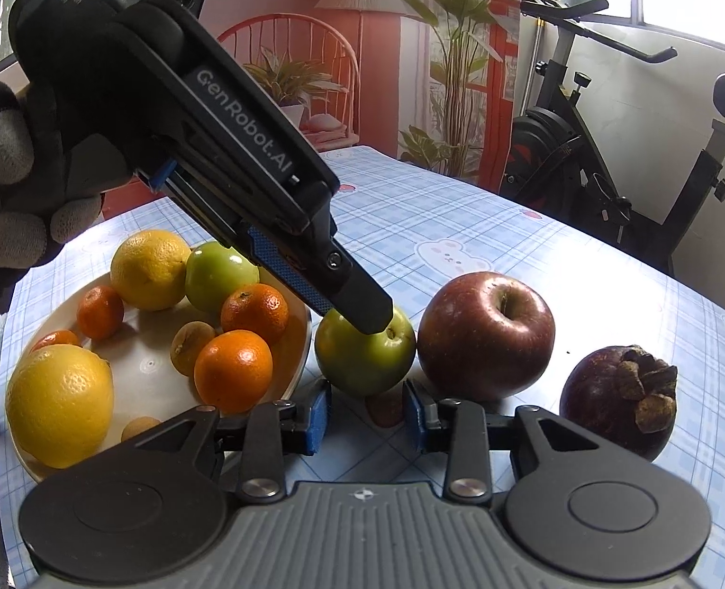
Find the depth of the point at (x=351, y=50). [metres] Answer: 0.73
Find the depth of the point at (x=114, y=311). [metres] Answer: 0.18
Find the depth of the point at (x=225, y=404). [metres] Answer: 0.14
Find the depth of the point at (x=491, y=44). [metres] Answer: 0.79
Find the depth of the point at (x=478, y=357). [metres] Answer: 0.14
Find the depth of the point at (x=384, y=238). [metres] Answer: 0.30
